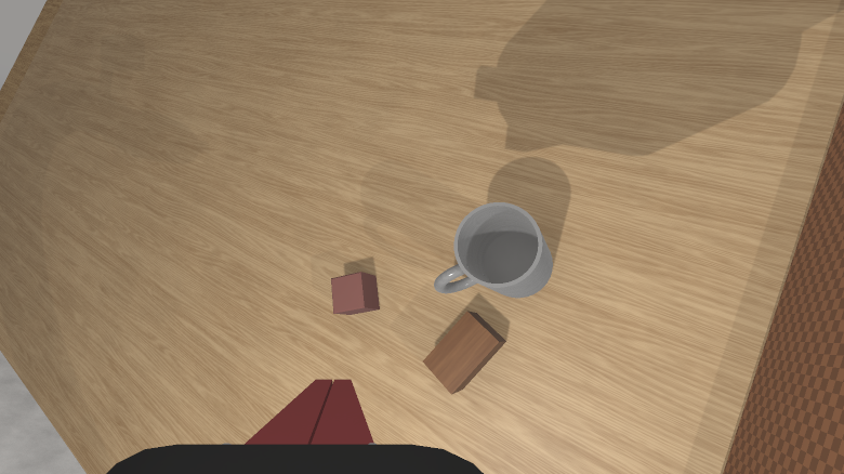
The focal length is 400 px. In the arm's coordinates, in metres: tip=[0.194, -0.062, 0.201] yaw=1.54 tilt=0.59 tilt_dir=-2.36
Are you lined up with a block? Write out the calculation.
Block: pixel (463, 352)
Where the gripper would land: (479, 358)
Error right in the image ≈ -0.013 m
Error up in the image ≈ 0.006 m
Image right, in the arm's axes = (cos(yaw), sin(yaw)) = (cos(1.54), sin(1.54)) = (0.031, 1.000)
Image up, in the arm's axes = (-sin(yaw), cos(yaw)) = (-1.000, 0.031)
Move = error right * image right + error up * image up = -0.013 * (0.031, 1.000) + 0.006 * (-1.000, 0.031) = (-0.006, -0.013) m
Target = tip + move = (0.194, -0.062) + (-0.006, -0.013) = (0.188, -0.075) m
Length of the move = sqrt((-0.006)^2 + (-0.013)^2) = 0.014 m
Lined up (within 0.02 m)? 0.014 < 0.02, so yes
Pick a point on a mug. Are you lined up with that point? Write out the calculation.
Mug: pixel (499, 252)
Where the gripper would land: (479, 358)
Error right in the image ≈ 0.020 m
Error up in the image ≈ 0.100 m
Image right, in the arm's axes = (cos(yaw), sin(yaw)) = (cos(1.54), sin(1.54)) = (0.031, 1.000)
Image up, in the arm's axes = (-sin(yaw), cos(yaw)) = (-1.000, 0.031)
Move = error right * image right + error up * image up = 0.020 * (0.031, 1.000) + 0.100 * (-1.000, 0.031) = (-0.099, 0.023) m
Target = tip + move = (0.194, -0.062) + (-0.099, 0.023) = (0.095, -0.039) m
Length of the move = sqrt((-0.099)^2 + 0.023^2) = 0.102 m
Lined up (within 0.02 m)? 0.102 >= 0.02, so no
